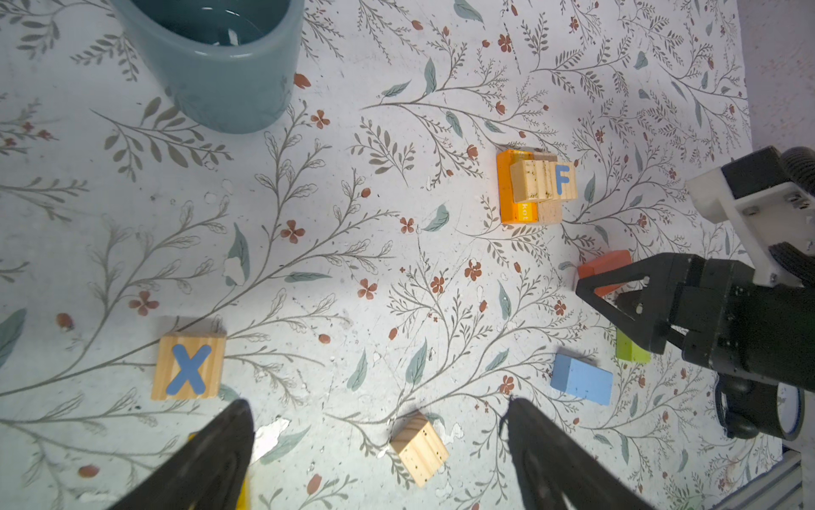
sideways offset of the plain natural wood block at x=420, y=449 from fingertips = 1.0 in right.
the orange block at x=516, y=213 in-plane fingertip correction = 4.5 in right and 0.3 in up.
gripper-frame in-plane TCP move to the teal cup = 2.4 in left and 4.1 in up.
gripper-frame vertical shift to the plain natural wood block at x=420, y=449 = 4.4 in down.
